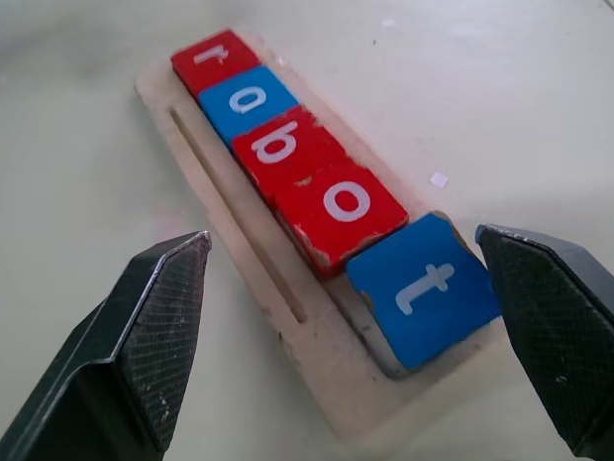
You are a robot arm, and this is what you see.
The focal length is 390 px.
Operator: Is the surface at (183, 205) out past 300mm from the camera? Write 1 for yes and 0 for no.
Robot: 0
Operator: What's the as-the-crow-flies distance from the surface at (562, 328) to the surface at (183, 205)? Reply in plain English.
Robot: Just about 116mm.
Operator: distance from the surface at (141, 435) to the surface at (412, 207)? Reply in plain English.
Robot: roughly 91mm
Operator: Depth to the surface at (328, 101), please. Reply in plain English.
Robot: Its depth is about 164mm.
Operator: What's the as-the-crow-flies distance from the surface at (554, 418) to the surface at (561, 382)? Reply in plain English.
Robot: About 8mm, straight-line.
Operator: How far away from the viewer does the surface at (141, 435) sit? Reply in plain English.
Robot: Depth: 62mm.
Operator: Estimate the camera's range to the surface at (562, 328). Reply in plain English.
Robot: That's 69mm.
